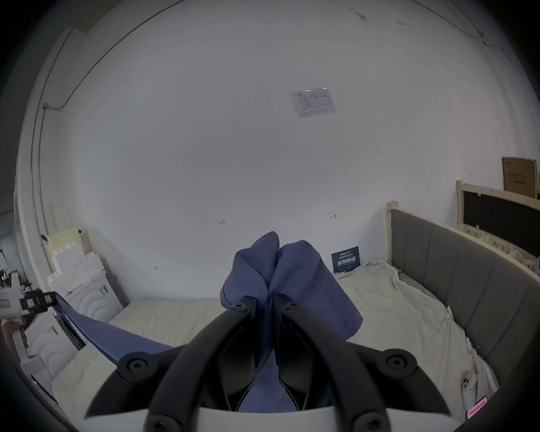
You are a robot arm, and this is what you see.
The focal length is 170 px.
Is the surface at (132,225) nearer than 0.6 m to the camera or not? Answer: no
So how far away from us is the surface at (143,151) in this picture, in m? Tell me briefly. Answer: In this image, the depth of the surface at (143,151) is roughly 0.874 m.
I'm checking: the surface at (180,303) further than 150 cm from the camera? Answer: no
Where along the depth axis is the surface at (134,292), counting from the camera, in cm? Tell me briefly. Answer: In this image, the depth of the surface at (134,292) is roughly 111.8 cm.
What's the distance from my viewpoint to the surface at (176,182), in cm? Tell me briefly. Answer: From where the picture was taken, the surface at (176,182) is about 90.6 cm away.
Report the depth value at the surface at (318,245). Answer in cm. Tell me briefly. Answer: In camera coordinates, the surface at (318,245) has a depth of 94.1 cm.
